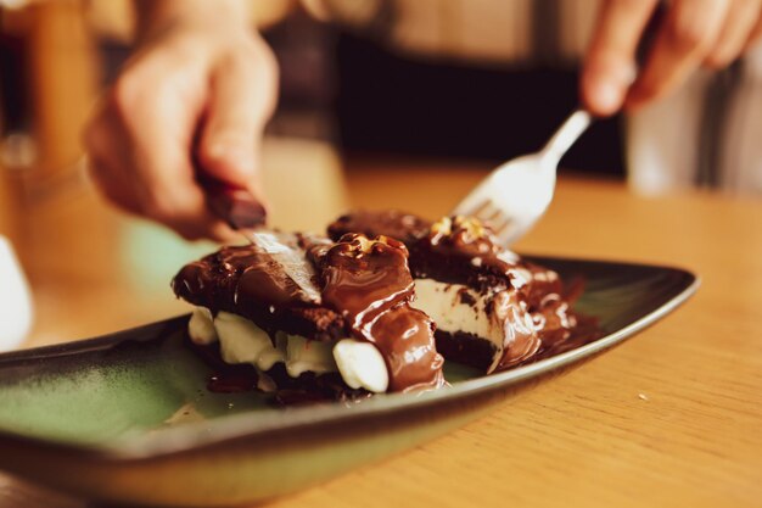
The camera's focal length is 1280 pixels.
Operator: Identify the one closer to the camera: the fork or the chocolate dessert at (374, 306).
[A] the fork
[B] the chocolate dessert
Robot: [B]
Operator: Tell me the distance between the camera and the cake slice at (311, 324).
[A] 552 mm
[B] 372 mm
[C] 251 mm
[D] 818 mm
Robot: [B]
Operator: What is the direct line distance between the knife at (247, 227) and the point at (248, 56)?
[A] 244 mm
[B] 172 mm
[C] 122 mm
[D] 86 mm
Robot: [C]
